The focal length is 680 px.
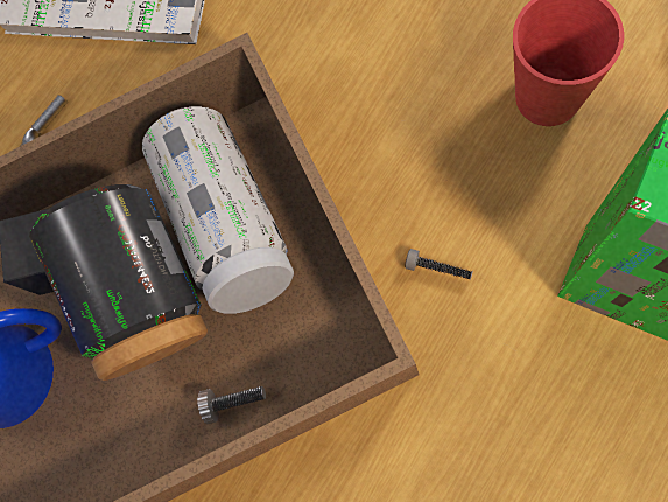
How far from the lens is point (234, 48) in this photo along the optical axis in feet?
1.604

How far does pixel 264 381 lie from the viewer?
1.629 ft

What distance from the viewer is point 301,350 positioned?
19.62 inches

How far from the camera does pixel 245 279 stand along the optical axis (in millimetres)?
444

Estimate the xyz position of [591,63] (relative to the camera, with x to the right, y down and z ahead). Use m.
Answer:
(0.184, -0.134, 0.489)

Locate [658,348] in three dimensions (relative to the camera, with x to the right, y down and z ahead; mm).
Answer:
(225, 68, 464)

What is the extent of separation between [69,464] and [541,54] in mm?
461

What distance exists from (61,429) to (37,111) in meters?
0.264

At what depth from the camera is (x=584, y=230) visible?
19.18 inches

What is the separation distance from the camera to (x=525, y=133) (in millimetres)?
519

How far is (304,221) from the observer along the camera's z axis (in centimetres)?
52.4

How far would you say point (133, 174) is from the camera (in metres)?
0.557

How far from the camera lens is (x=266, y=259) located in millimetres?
442

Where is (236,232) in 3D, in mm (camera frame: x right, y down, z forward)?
(-63, -11, 444)
